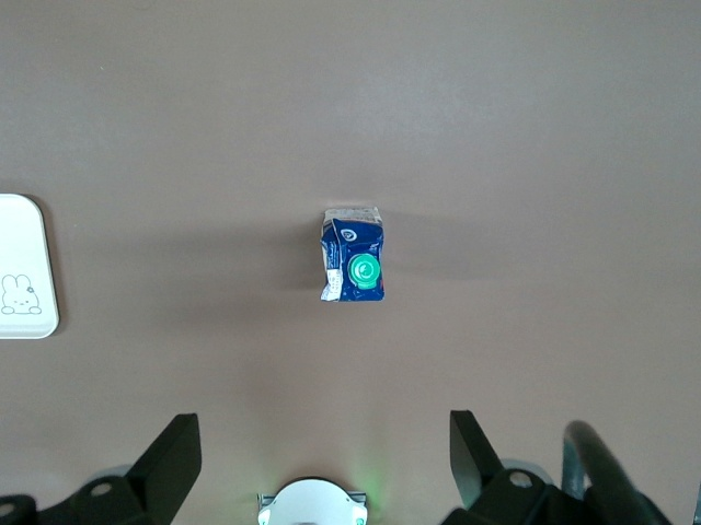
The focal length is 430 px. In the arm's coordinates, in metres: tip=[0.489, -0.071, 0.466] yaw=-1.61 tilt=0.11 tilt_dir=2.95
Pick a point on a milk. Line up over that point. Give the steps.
Milk: at (353, 270)
Going straight down, the gripper lands at: (344, 261)
Offset right in the picture ~ 0.009 m
Offset up in the picture ~ -0.009 m
Picture right, in the arm's axes = (cos(yaw), sin(yaw)) = (cos(-1.61), sin(-1.61)) = (-0.039, -0.999)
Picture up, in the arm's axes = (-sin(yaw), cos(yaw)) = (0.999, -0.039)
Move = offset right * picture right + offset up * picture up = 0.009 * (-0.039, -0.999) + (-0.009) * (0.999, -0.039) = (-0.009, -0.009) m
Goal = tip + move = (0.489, -0.071) + (-0.009, -0.009) = (0.480, -0.080) m
Length of the move = sqrt((-0.009)**2 + (-0.009)**2) = 0.013 m
Already lined up (within 0.02 m)? 0.013 < 0.02, so yes
